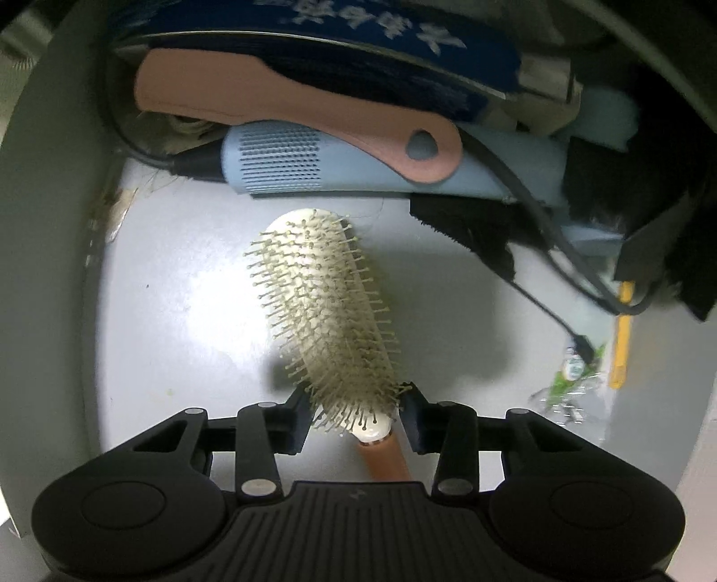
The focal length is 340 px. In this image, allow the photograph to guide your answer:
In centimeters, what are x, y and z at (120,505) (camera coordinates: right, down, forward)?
(-4.9, 3.9, 4.6)

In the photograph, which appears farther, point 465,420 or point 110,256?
point 110,256

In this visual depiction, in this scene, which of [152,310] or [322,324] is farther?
[152,310]

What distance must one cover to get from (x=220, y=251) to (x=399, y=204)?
0.317 feet

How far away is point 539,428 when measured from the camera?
3.26 inches

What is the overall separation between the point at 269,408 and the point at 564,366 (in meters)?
0.179

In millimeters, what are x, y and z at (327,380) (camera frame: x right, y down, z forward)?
(-13, 27, 133)

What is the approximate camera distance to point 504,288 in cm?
17.3

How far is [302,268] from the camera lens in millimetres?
131

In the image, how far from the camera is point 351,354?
132 mm

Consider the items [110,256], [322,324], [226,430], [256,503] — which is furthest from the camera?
[110,256]

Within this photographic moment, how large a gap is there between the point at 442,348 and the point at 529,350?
0.186 ft

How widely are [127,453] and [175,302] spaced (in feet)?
0.393

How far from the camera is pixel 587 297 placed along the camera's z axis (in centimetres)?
17.7

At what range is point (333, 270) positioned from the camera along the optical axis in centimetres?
13.2

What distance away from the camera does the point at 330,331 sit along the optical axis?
0.132 metres

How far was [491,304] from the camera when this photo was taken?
0.174m

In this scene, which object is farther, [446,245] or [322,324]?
[446,245]

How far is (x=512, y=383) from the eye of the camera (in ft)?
0.595

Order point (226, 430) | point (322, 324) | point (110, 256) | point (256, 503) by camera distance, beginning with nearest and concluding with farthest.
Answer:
point (256, 503) < point (226, 430) < point (322, 324) < point (110, 256)

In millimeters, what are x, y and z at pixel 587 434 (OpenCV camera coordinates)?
(163, 87, 189)

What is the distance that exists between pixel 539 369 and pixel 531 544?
161mm

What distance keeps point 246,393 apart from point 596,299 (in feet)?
0.729
